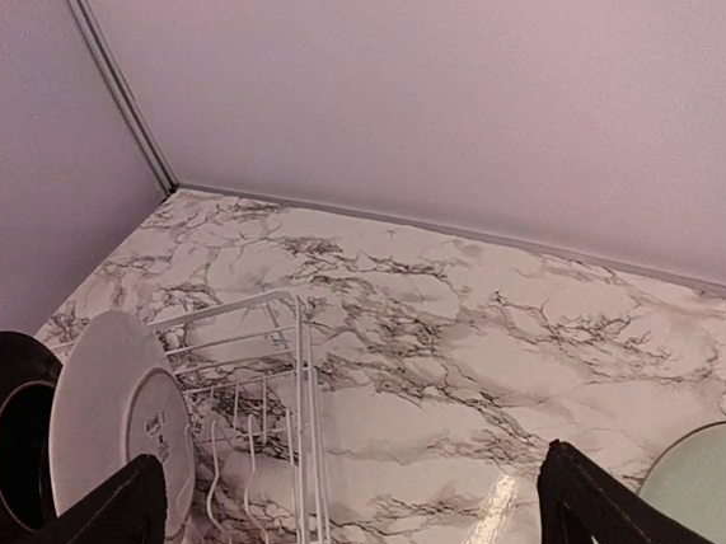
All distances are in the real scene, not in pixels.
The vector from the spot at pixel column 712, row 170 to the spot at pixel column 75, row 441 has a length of 535 mm.
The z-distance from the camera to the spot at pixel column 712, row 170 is 316 mm.
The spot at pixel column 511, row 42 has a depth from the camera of 346 mm.
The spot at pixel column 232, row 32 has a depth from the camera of 490 mm.
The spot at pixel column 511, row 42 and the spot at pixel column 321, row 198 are 379 mm apart.
